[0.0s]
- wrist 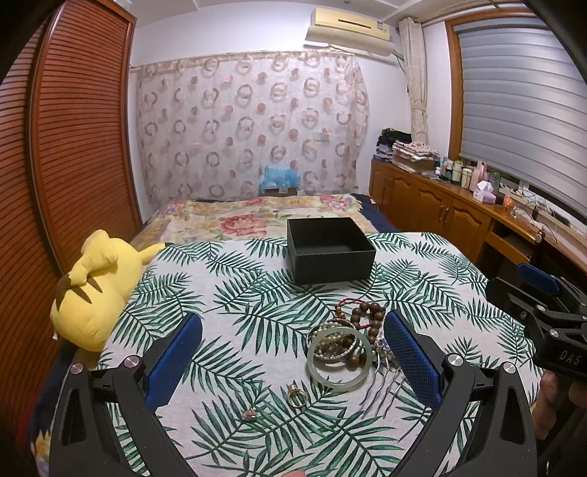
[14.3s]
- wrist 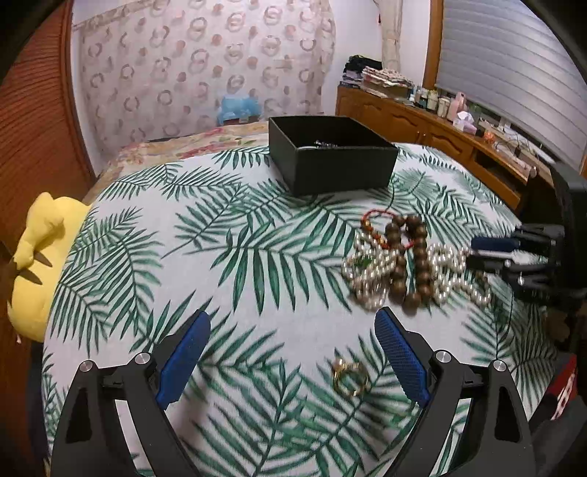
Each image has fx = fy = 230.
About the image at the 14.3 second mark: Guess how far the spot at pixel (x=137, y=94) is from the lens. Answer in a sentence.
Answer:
The depth is 120.9 cm.
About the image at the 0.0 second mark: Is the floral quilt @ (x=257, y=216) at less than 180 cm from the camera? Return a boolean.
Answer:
true
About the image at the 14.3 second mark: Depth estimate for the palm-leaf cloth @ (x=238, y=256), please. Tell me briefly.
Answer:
Roughly 18.0 cm from the viewpoint.
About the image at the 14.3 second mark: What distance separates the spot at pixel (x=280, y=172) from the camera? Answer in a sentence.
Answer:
I'd say 27.0 cm.
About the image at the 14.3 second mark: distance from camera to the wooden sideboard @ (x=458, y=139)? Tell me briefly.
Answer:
92.2 cm from the camera.
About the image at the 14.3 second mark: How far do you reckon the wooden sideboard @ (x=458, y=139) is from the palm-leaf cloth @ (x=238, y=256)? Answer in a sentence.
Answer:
I'd say 139.2 cm.
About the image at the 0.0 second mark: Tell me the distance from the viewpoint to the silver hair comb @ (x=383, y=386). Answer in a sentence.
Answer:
It's 20.1 cm away.
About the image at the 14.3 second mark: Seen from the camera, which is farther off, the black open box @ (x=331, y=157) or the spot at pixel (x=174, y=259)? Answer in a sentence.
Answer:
The farther one is the black open box @ (x=331, y=157).
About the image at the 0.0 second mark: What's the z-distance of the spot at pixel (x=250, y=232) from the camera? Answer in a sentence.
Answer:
The spot at pixel (x=250, y=232) sits about 113.2 cm away.
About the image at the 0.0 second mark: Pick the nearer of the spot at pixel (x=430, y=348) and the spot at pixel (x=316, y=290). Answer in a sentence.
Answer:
That would be the spot at pixel (x=430, y=348).
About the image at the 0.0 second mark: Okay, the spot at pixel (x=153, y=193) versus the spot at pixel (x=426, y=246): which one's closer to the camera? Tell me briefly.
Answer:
The spot at pixel (x=426, y=246), it seems.
